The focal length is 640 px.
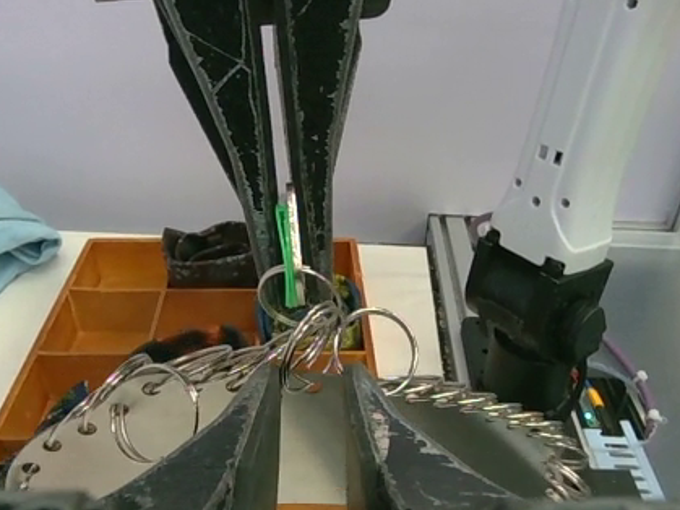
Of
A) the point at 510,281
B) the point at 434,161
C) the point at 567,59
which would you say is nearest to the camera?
the point at 567,59

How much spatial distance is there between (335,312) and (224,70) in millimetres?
61

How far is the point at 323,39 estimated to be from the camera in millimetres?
121

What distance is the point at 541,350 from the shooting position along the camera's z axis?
41.1 centimetres

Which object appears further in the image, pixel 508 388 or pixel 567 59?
pixel 508 388

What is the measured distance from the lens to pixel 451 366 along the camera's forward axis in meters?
0.550

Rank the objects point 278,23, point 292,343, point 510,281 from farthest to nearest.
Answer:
1. point 510,281
2. point 292,343
3. point 278,23

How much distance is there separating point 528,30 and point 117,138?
458 mm

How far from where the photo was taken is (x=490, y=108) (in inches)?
27.53

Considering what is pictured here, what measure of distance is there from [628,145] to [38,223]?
532mm

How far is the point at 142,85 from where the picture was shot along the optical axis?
0.691m

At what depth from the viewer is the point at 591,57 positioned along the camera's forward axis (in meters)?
0.344

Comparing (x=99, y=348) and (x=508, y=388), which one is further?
(x=99, y=348)

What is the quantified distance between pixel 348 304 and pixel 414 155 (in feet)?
0.871

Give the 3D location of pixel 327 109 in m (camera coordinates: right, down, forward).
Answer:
(-0.003, -0.029, 0.128)

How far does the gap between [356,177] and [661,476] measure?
0.441 meters

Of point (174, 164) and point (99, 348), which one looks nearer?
point (99, 348)

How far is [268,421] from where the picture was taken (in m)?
0.111

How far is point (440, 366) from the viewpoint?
541 millimetres

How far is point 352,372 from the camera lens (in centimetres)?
13.7

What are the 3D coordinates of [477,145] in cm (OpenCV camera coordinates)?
(15.3, -12.1, 72.1)

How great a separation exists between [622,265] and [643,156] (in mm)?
128

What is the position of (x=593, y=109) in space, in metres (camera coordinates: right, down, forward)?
(0.137, -0.079, 0.353)
